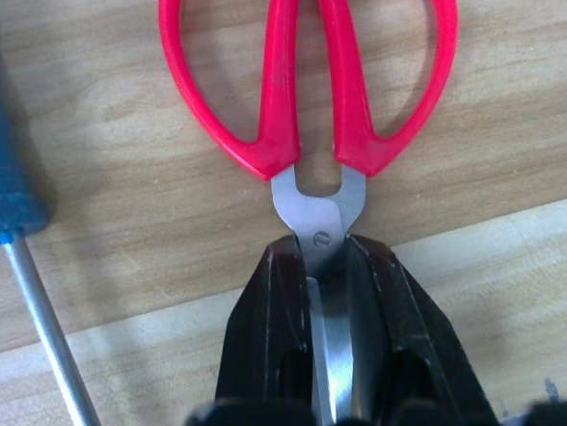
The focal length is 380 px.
Prompt: Find the distance between pixel [112, 6] and the camera.
Response: About 4.4 inches

Prompt: how about pixel [433, 200], is it farther than 11 inches from the camera
True or false?
Response: False

Prompt: Where along the depth axis is pixel [64, 151], counting from the camera?
Response: About 4.2 inches

Prompt: Guess how far pixel [468, 370] is from the lens.
Response: About 2.4 inches

Prompt: am i right that pixel [385, 38] is further from camera than pixel [444, 349]
True or false?
Response: True

Prompt: Estimate, in the real 3D scene, the distance from pixel [385, 38] to pixel [444, 349].
Response: About 3.6 inches

Prompt: Between pixel [112, 6] and pixel [433, 200], what's the distance?
Response: About 4.3 inches

